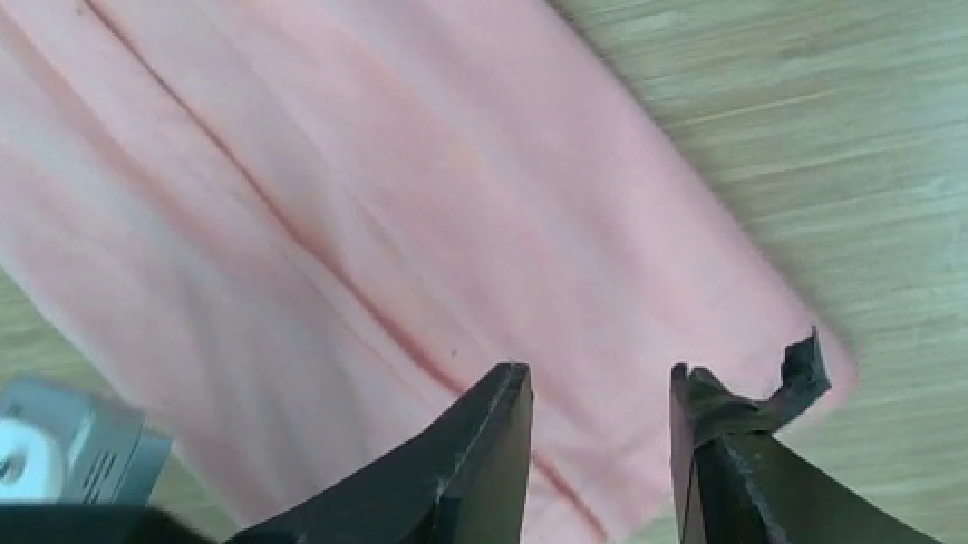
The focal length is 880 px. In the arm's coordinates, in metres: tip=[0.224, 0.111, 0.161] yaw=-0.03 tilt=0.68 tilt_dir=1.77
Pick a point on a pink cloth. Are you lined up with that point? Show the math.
Pink cloth: pixel (230, 81)
Going straight down, the gripper lands at: (684, 237)
Error right in the picture ≈ -0.161 m
Error up in the picture ≈ 0.050 m
Picture right, in the arm's axes = (cos(yaw), sin(yaw)) = (cos(-0.03), sin(-0.03)) = (1.000, -0.030)
Picture up, in the arm's axes = (-sin(yaw), cos(yaw)) = (0.030, 1.000)
Move = error right * picture right + error up * picture up = -0.161 * (1.000, -0.030) + 0.050 * (0.030, 1.000) = (-0.160, 0.055) m
Target = tip + move = (0.224, 0.111) + (-0.160, 0.055) = (0.064, 0.166) m
Length of the move = sqrt((-0.160)^2 + 0.055^2) = 0.169 m
Lined up (within 0.02 m)? 0.169 >= 0.02, so no
